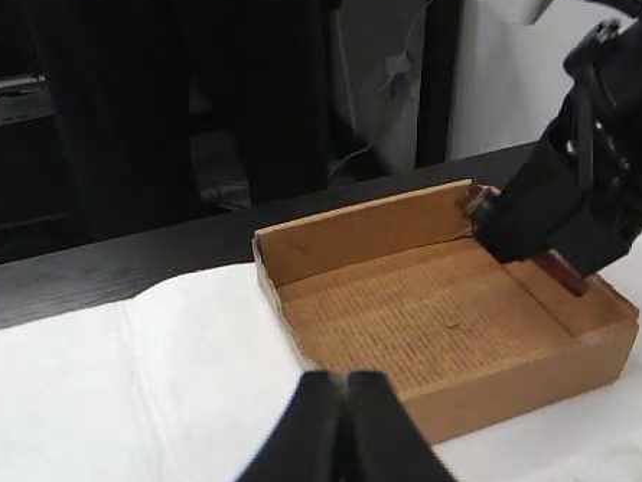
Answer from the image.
<question>So how far away from us is point column 419, row 437 in this picture? Reply in plain English.</question>
<answer>In this image, the depth of point column 419, row 437 is roughly 94 millimetres.</answer>
<question>Out of point column 628, row 471 and point column 397, row 121, which is closer in? Reply in plain English.</question>
<answer>Between point column 397, row 121 and point column 628, row 471, the nearer to the camera turns out to be point column 628, row 471.</answer>
<question>Estimate the distance that separates point column 528, row 478 and point column 537, row 188. Reply in plain English.</question>
<answer>The Euclidean distance from point column 528, row 478 to point column 537, row 188 measures 133 millimetres.</answer>
<question>Is point column 537, row 188 in front of point column 13, row 417, as seen from the camera?</question>
<answer>Yes</answer>
<question>So how far away from us is point column 528, row 478 in this picture? Reply in plain English.</question>
<answer>The camera sees point column 528, row 478 at a depth of 328 millimetres.</answer>
